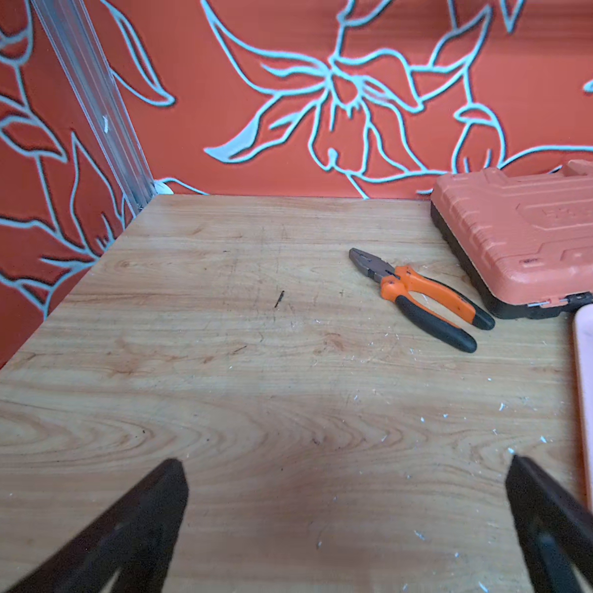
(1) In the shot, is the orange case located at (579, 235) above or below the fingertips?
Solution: Above
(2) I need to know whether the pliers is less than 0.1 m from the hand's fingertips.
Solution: No
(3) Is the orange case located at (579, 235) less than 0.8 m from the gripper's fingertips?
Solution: Yes
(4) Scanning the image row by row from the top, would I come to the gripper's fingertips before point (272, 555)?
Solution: Yes
